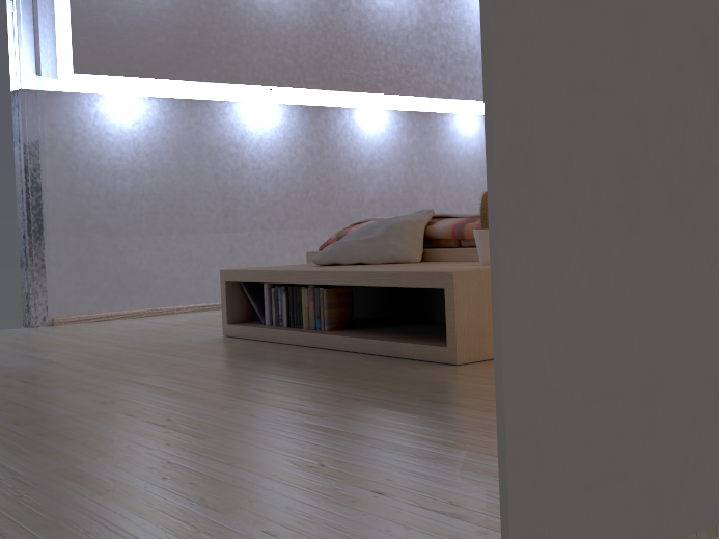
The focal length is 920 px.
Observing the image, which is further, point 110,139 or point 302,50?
point 302,50

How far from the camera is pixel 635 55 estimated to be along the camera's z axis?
49.1 inches

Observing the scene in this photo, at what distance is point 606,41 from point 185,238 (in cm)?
456

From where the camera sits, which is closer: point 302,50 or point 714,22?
point 714,22

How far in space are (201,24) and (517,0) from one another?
14.9ft

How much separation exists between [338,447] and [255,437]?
22 cm

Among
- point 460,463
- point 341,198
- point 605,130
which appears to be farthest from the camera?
point 341,198

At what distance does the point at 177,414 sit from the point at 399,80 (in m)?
4.40

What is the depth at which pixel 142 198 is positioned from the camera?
17.6 ft

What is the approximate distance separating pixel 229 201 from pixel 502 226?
15.7ft

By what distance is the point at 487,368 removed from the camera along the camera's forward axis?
294cm

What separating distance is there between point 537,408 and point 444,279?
1921 mm

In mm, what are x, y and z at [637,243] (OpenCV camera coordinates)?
(369, -35, 1250)

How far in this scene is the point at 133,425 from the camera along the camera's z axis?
223 cm

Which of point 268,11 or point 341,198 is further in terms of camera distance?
point 341,198

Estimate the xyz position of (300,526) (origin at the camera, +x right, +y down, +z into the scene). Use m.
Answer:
(-0.09, 0.39, 1.42)

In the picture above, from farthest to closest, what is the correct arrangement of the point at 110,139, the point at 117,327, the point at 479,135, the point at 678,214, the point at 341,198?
the point at 479,135, the point at 341,198, the point at 110,139, the point at 117,327, the point at 678,214

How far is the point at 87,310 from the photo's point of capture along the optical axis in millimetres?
5166

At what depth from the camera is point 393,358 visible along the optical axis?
3235 millimetres

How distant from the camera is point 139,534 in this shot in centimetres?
140

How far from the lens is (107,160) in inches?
206

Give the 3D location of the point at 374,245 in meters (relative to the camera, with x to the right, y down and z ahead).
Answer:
(0.06, -0.10, 3.98)

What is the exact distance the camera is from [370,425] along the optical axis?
2142 millimetres
